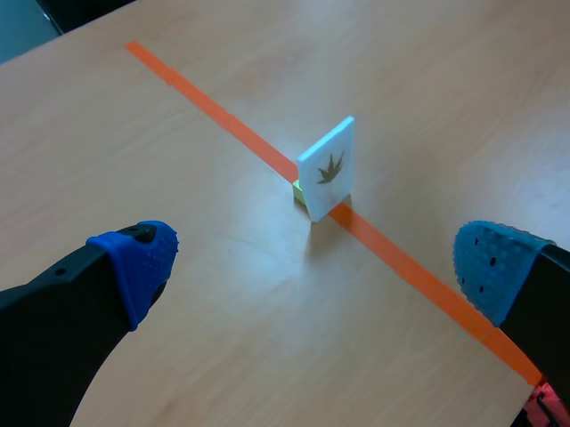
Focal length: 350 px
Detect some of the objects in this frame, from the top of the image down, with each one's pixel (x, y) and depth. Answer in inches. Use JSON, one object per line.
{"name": "white square tile", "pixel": [326, 168], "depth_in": 10.8}
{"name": "small green block", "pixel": [297, 193], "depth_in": 12.7}
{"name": "orange tape strip", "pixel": [445, 298], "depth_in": 10.9}

